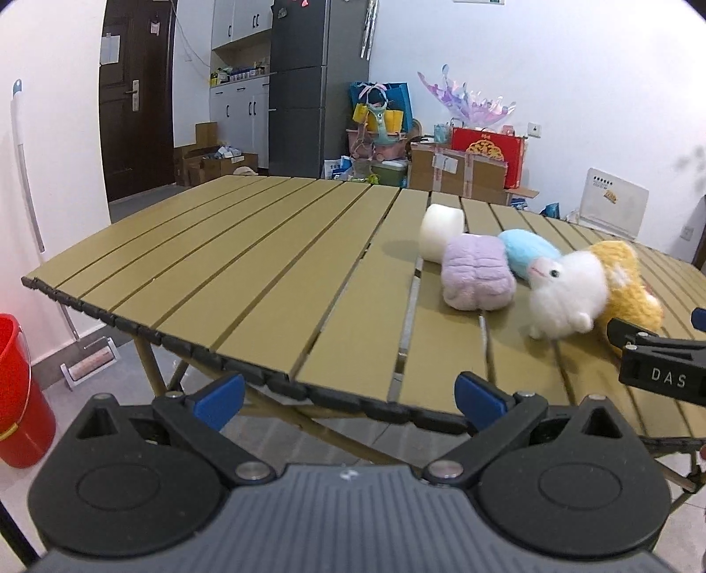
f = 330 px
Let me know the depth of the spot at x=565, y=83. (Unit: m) 1.390 metres
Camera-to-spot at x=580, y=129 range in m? 1.471 metres
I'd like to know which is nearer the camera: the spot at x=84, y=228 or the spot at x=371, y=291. the spot at x=371, y=291
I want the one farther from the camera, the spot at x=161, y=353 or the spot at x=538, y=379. the spot at x=161, y=353
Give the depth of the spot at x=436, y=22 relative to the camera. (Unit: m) 1.657 metres
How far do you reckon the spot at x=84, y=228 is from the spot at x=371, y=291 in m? 0.878 metres
